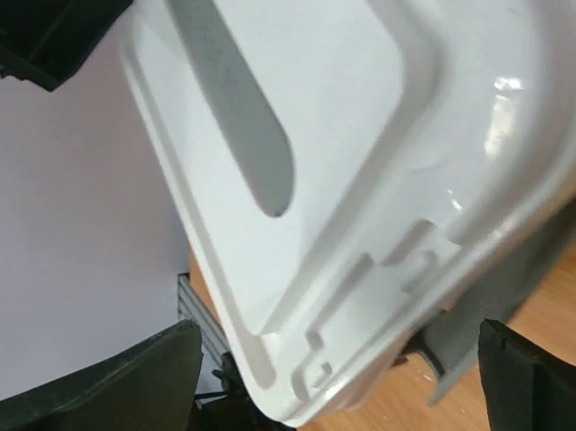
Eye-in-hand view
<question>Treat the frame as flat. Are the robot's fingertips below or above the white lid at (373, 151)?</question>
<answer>below</answer>
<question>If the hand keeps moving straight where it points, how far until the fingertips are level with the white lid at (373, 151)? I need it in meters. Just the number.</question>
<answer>0.029</answer>
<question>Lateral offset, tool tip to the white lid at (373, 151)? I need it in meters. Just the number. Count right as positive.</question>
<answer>+0.009</answer>
